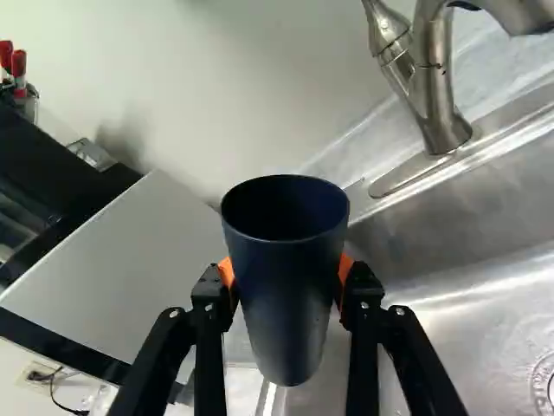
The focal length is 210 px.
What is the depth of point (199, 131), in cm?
47.7
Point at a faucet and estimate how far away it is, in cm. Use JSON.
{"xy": [414, 55], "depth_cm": 19.3}
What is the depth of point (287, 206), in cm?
14.3
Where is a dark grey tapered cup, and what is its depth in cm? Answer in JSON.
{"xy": [286, 221], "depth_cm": 14.8}
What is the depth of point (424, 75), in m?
0.206
